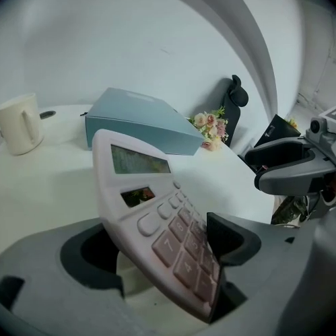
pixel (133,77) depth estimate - 33.8 centimeters
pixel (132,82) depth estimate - 35.2 centimeters
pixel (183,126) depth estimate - 22.9 centimeters
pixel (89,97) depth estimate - 31.0 centimeters
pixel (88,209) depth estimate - 10.4 centimeters
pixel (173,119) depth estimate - 24.2 centimeters
